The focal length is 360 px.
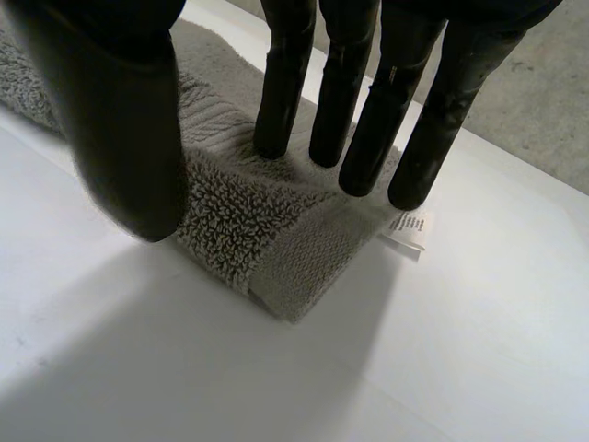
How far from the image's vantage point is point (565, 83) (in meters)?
0.492

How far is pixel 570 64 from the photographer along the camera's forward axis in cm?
48.2

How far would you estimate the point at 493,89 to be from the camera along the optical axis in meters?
0.529

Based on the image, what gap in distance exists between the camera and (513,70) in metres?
0.510

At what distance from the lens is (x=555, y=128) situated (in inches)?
20.38

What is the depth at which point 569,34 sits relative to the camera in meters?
0.470
